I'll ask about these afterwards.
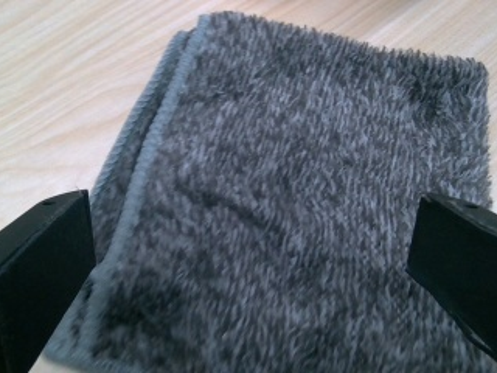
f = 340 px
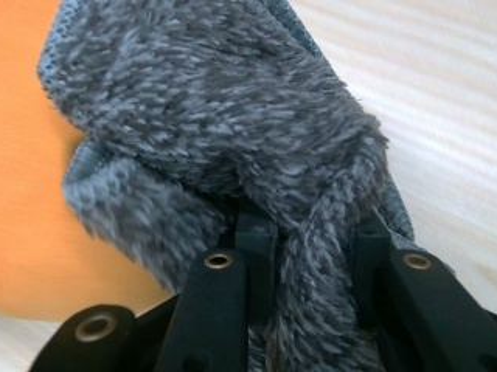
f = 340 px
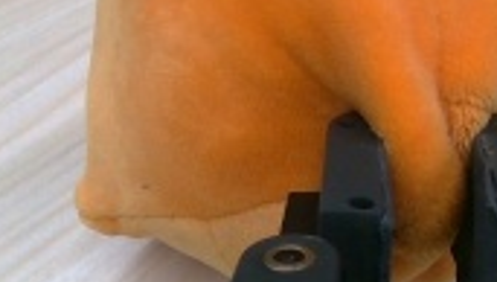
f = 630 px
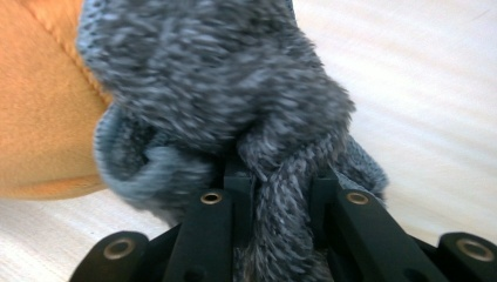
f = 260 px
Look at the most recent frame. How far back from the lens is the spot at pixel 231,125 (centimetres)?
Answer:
That's 7.2 centimetres.
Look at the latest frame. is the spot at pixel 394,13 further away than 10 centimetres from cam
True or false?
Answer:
True
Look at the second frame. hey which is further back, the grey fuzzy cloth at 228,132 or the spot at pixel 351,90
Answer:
It's the spot at pixel 351,90.
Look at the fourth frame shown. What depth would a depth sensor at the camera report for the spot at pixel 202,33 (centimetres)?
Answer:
The camera is 6.6 centimetres from the spot at pixel 202,33.
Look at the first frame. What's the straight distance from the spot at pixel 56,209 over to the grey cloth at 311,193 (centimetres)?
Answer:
Around 9.7 centimetres, point to point.
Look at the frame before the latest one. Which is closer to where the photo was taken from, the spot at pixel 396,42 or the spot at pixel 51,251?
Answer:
Closer: the spot at pixel 396,42
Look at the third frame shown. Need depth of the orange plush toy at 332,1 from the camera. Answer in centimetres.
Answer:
Around 8.9 centimetres.
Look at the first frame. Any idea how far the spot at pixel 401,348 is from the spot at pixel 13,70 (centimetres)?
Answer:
About 21.8 centimetres, straight-line.
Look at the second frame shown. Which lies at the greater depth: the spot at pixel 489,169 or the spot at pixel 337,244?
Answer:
the spot at pixel 489,169
